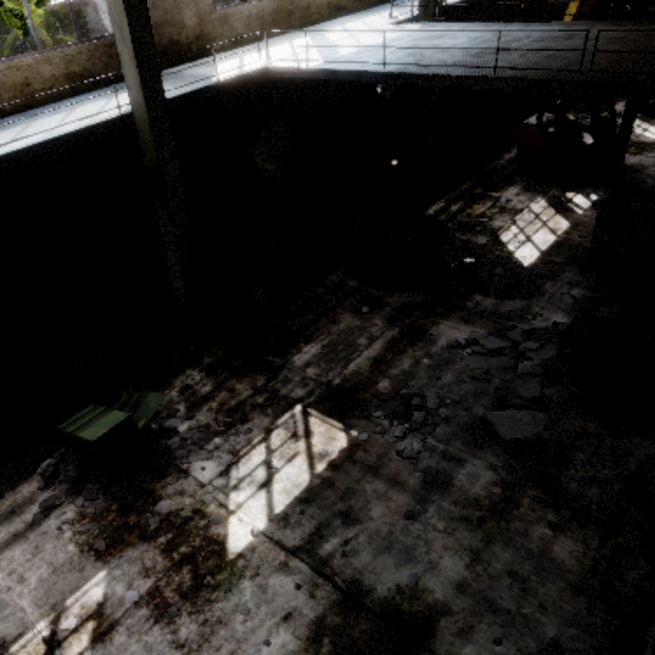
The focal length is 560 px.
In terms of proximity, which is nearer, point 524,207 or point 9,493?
point 9,493

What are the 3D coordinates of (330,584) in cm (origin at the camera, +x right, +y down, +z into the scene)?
(1, 314, 674)

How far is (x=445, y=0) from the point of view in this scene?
58.3ft

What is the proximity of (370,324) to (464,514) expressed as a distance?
4.60 meters

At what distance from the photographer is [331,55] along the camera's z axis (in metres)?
12.9

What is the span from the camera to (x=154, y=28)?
1284cm

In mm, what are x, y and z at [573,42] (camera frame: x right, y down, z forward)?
(4540, -5330, 11631)

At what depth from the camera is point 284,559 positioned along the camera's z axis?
7.01 meters

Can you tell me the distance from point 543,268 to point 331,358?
537 centimetres

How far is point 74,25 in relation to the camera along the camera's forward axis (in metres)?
11.4

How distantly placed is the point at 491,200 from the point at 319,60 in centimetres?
643

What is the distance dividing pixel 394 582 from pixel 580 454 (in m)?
3.44

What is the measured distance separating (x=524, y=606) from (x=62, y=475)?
6.55 metres

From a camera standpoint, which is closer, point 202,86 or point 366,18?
point 202,86

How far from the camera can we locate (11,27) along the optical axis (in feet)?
80.4

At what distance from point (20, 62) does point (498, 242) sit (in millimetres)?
10990

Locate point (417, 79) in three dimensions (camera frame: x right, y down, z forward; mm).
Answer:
(1577, -4520, 10891)

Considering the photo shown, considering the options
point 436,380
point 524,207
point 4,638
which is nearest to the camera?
point 4,638

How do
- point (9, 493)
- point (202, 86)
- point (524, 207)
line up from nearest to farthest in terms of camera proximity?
1. point (9, 493)
2. point (202, 86)
3. point (524, 207)

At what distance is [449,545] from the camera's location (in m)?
7.19

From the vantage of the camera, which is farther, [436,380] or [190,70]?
[190,70]

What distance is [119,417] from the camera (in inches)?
317

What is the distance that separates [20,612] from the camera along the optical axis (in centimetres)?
638
